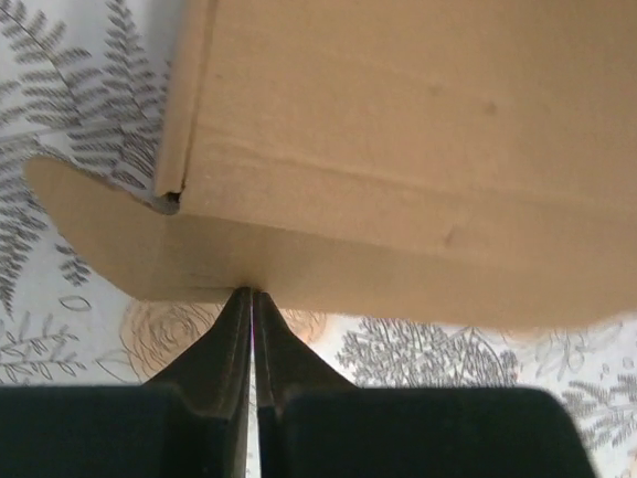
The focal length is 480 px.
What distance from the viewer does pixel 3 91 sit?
132mm

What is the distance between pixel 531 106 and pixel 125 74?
13.8 centimetres

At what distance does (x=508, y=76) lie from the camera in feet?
0.555

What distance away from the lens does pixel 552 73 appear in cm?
17.8

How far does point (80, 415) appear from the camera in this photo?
0.030m

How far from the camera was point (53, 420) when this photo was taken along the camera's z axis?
3.0 centimetres

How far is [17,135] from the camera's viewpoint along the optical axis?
135mm

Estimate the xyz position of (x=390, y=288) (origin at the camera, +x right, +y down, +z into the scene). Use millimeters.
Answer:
(23, 17, 163)

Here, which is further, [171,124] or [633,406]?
[633,406]

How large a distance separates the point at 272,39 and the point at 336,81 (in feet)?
0.074

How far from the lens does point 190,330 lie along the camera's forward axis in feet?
0.527

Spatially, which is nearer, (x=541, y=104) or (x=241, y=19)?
(x=241, y=19)

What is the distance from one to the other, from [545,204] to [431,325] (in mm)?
62

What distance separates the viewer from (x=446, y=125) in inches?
6.26

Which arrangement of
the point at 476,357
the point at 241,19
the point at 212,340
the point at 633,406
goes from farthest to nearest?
the point at 633,406 > the point at 476,357 > the point at 241,19 > the point at 212,340

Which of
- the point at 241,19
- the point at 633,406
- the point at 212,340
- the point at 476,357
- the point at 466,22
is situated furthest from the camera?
the point at 633,406

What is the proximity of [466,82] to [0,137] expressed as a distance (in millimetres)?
148

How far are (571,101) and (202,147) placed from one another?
136 mm

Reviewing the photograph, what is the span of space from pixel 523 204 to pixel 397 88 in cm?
6.3

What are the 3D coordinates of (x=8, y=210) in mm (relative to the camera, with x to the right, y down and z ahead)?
(-96, -9, 136)

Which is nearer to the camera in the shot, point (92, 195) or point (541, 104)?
point (92, 195)

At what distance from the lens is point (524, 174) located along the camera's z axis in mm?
175

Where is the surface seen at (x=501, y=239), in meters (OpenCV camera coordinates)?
(0.063, 0.000, 0.173)
